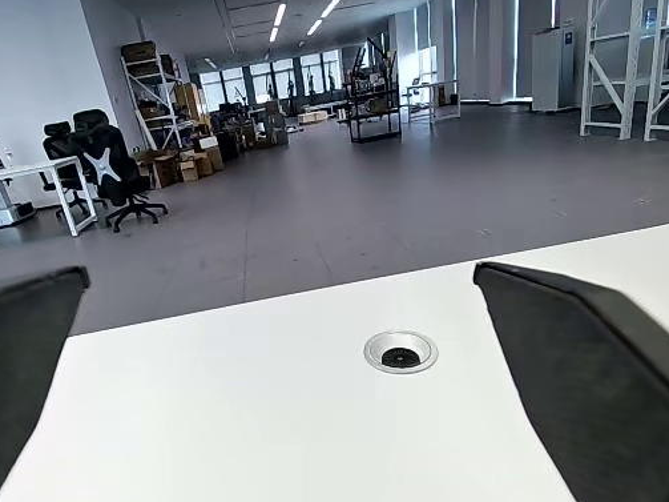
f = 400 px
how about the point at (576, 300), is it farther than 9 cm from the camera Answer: nope
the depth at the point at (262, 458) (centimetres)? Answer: around 27.5 cm
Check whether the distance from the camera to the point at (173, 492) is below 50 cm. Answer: yep
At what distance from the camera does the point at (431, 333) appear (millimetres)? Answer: around 400 mm
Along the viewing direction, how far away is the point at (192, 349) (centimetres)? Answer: around 42.6 cm
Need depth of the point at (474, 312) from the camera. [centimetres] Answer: around 43.0 cm
